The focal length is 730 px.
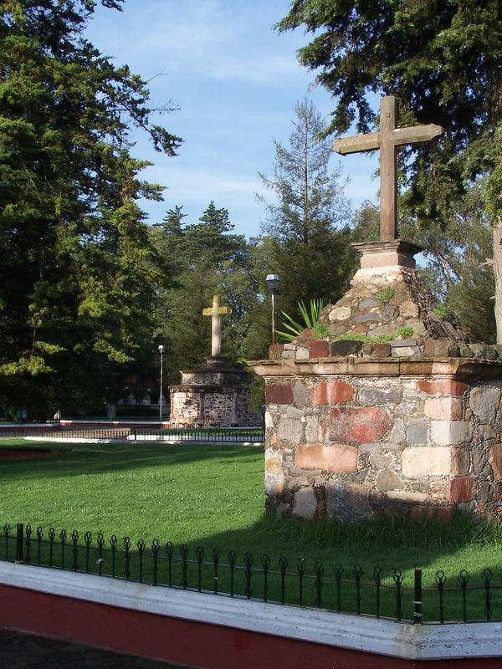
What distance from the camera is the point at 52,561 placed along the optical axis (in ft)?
19.4

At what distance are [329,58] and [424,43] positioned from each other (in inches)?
97.2

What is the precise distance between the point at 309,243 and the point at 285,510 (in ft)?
63.9

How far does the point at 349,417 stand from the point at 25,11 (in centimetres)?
1591

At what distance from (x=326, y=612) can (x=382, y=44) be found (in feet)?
49.8

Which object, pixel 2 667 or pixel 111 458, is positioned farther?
pixel 111 458

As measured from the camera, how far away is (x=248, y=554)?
5098mm

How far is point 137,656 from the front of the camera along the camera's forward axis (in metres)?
5.03

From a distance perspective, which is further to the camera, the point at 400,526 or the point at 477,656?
the point at 400,526

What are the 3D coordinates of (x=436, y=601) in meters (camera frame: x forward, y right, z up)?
(5.21, 1.32, -1.91)

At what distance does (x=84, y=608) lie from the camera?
210 inches

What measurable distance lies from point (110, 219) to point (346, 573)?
1221 cm

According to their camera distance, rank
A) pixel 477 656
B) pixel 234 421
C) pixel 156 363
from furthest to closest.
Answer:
pixel 156 363, pixel 234 421, pixel 477 656

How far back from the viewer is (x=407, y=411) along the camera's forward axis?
7172 millimetres

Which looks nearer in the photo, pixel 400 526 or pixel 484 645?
pixel 484 645

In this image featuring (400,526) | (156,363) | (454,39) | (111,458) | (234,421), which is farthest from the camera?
(156,363)

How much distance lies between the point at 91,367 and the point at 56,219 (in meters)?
6.80

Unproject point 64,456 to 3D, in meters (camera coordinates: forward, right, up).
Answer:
(19.45, -4.98, -3.24)

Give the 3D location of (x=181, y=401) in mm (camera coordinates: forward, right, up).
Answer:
(34094, -3261, -3144)

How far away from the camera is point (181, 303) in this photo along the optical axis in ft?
163

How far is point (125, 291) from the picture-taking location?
16672 mm

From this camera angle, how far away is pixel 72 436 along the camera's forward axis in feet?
91.0

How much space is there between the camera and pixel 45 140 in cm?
1602
